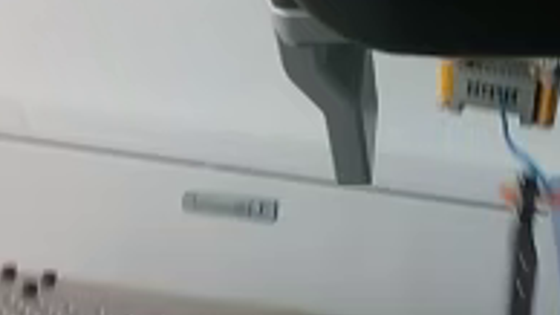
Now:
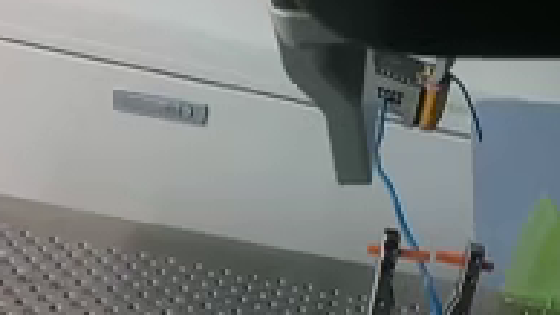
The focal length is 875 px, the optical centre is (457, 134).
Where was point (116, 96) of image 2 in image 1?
[186, 198]
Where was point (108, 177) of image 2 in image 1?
[178, 281]
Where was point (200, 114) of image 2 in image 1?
[270, 209]
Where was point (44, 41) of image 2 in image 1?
[113, 146]
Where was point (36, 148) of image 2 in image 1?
[105, 256]
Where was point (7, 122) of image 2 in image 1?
[77, 231]
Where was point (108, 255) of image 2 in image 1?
out of view
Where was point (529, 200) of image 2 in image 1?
out of view
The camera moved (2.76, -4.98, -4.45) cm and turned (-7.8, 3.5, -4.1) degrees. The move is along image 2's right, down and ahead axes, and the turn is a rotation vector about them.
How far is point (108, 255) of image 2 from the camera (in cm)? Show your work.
In image 1: out of view, so can't triangulate
Depth by eye: about 62.1 cm
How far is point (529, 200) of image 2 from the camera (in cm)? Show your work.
In image 1: out of view, so can't triangulate
Depth by eye: about 97.1 cm
